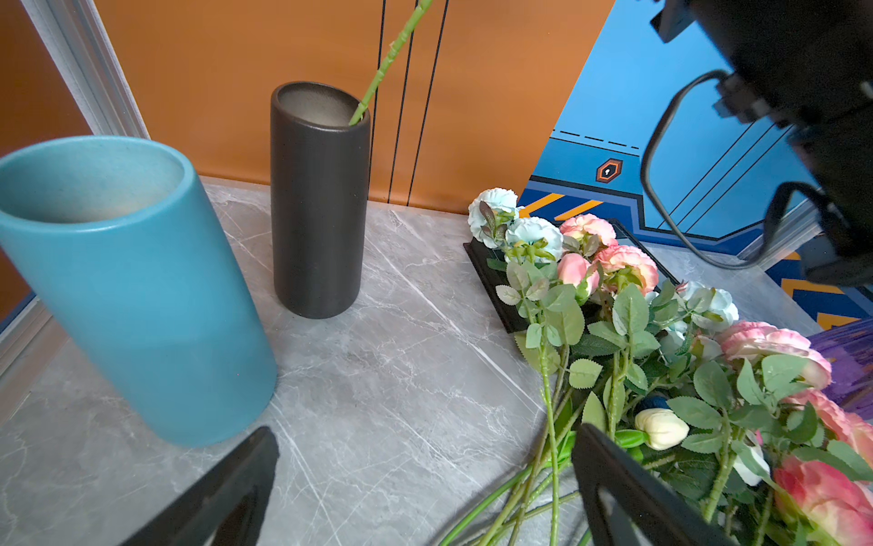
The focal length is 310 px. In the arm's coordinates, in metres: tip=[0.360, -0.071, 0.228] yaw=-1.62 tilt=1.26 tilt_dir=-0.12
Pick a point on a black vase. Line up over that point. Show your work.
Black vase: at (318, 204)
Going straight down, the gripper lands at: (364, 534)
Gap right in the picture ≈ -0.078 m
Gap up in the picture ≈ 0.181 m
Picture right, in the arm's axes = (cos(yaw), sin(yaw)) = (cos(-1.62), sin(-1.62)) = (-0.049, -0.999)
Picture up, in the arm's axes = (-sin(yaw), cos(yaw)) = (0.999, -0.049)
Move = gap right · picture right + gap up · picture up = -0.078 · (-0.049, -0.999) + 0.181 · (0.999, -0.049) = (0.185, 0.069) m
New position = tip + move = (0.360, -0.071) + (0.185, 0.069) = (0.545, -0.002) m
Distance to move = √(0.185² + 0.069²) = 0.197 m
Lined up before moving (within 0.02 m)? 0.197 ≥ 0.02, so no
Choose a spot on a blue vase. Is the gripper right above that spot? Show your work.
Blue vase: at (128, 283)
Going straight down, the gripper lands at: (364, 534)
Gap right in the picture ≈ -0.128 m
Gap up in the picture ≈ 0.059 m
Picture right, in the arm's axes = (cos(yaw), sin(yaw)) = (cos(-1.62), sin(-1.62)) = (-0.049, -0.999)
Picture up, in the arm's axes = (-sin(yaw), cos(yaw)) = (0.999, -0.049)
Move = gap right · picture right + gap up · picture up = -0.128 · (-0.049, -0.999) + 0.059 · (0.999, -0.049) = (0.065, 0.125) m
New position = tip + move = (0.360, -0.071) + (0.065, 0.125) = (0.425, 0.054) m
Distance to move = √(0.065² + 0.125²) = 0.141 m
Lined up (within 0.02 m)? 0.141 ≥ 0.02, so no
